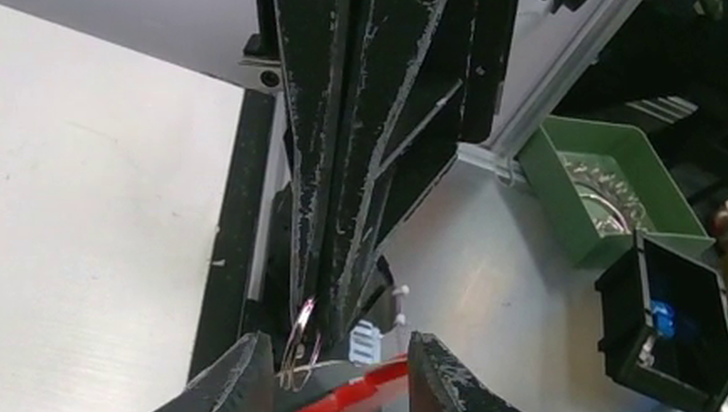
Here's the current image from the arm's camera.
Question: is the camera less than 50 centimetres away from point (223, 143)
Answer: no

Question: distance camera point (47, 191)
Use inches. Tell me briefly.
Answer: Point (47, 191) lies at roughly 24.5 inches from the camera.

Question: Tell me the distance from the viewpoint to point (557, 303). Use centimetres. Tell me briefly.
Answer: The z-distance from the camera to point (557, 303) is 79.9 centimetres.

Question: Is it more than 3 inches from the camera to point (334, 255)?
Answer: yes

